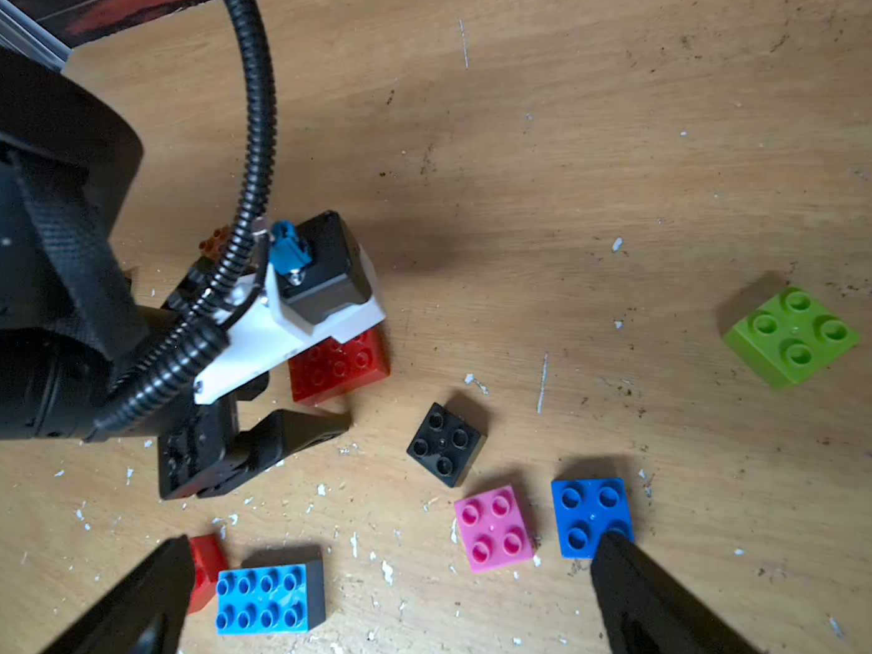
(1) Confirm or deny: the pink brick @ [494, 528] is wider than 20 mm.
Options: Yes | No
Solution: Yes
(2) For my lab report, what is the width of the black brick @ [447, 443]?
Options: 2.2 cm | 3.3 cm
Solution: 3.3 cm
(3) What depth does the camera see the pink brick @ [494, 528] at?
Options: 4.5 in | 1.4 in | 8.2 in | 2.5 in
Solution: 8.2 in
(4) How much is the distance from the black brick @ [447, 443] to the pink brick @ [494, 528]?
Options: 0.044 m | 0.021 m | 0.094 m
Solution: 0.044 m
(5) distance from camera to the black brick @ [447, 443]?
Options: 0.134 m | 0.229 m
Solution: 0.229 m
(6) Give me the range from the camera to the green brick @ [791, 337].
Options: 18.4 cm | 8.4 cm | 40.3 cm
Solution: 18.4 cm
